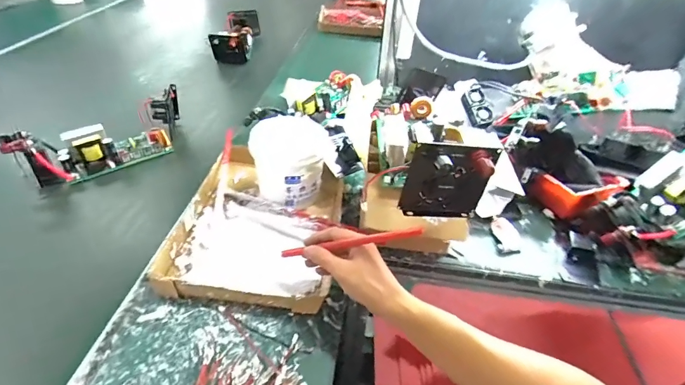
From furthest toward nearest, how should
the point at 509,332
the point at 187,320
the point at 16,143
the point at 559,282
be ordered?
the point at 509,332
the point at 16,143
the point at 559,282
the point at 187,320

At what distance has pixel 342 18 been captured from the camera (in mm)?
1502

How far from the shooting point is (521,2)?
869 millimetres

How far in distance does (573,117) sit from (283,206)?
55.9cm

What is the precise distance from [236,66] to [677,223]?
110.1 cm

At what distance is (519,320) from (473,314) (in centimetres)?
12.5

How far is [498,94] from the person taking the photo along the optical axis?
0.843m

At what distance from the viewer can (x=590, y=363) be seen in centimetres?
91.7

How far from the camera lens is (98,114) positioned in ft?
5.030

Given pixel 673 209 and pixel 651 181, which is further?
pixel 651 181

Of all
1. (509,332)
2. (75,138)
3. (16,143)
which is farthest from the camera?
(509,332)

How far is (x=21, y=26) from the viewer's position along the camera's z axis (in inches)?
52.41

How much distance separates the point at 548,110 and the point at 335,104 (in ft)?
1.436

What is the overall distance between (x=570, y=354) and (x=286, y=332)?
83.8 centimetres

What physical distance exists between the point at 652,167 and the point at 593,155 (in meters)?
0.103

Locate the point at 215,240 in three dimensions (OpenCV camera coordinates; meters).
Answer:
(-0.195, 0.073, 0.571)

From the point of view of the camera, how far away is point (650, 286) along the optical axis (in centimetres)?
55.0

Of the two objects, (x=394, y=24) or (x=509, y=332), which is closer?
(x=394, y=24)

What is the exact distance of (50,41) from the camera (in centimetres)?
136.0

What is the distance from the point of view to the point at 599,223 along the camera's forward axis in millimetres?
596

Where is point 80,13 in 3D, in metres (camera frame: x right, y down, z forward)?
(-1.061, -0.727, 1.513)

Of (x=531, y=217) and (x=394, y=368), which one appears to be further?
(x=394, y=368)

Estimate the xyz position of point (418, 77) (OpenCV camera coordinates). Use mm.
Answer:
(153, -231, 747)
